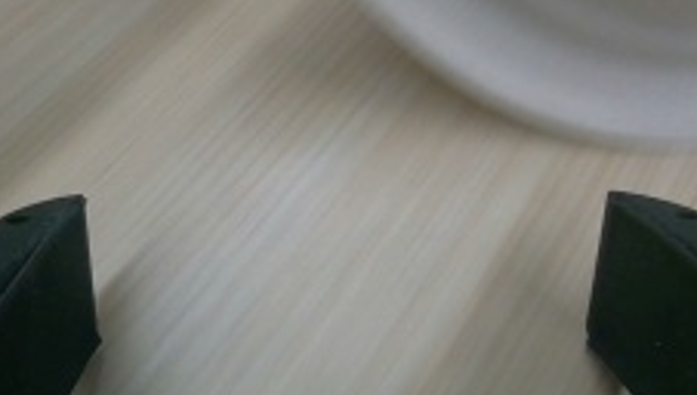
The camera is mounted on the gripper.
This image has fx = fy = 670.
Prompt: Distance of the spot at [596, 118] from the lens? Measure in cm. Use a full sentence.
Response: The distance from the camera to the spot at [596, 118] is 13.0 centimetres.

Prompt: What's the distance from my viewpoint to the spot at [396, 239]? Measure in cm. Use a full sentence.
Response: From where the picture was taken, the spot at [396, 239] is about 11.9 centimetres away.

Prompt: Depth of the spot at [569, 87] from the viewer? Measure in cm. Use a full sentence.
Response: The depth of the spot at [569, 87] is 13.0 centimetres.

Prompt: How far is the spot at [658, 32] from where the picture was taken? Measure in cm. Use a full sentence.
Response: The spot at [658, 32] appears at a camera distance of 13.0 centimetres.

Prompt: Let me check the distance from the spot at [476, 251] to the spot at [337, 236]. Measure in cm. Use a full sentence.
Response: Between the spot at [476, 251] and the spot at [337, 236], the distance is 2.4 centimetres.

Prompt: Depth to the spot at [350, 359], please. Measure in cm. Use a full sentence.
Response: The camera is separated from the spot at [350, 359] by 10.8 centimetres.

